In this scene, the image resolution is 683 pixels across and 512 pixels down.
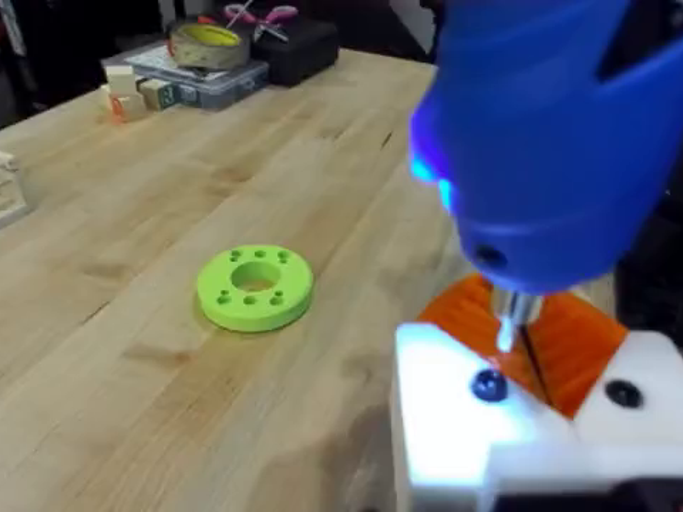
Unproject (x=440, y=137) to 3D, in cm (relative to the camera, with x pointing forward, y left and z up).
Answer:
(9.3, -1.8, 2.2)

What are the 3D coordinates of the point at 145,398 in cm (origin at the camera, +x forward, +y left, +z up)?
(33.9, 12.4, -9.1)

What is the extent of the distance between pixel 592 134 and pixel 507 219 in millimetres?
21

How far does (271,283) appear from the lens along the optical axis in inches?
16.69

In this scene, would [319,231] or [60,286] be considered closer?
[60,286]

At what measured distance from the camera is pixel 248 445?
31.4 centimetres

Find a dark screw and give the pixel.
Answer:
(490, 384)

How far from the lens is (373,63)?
2.992 ft

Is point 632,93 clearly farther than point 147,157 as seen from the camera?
No

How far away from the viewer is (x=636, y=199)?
0.09 meters

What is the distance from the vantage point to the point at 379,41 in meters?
1.60

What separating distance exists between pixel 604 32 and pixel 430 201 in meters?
0.47

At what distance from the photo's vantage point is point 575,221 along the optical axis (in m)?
0.09

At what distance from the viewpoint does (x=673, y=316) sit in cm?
39.7

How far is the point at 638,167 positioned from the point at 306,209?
17.63 inches

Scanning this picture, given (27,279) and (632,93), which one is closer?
(632,93)

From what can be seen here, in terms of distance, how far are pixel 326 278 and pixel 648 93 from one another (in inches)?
14.52

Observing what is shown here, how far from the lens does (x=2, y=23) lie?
1.36 meters

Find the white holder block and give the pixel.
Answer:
(549, 441)
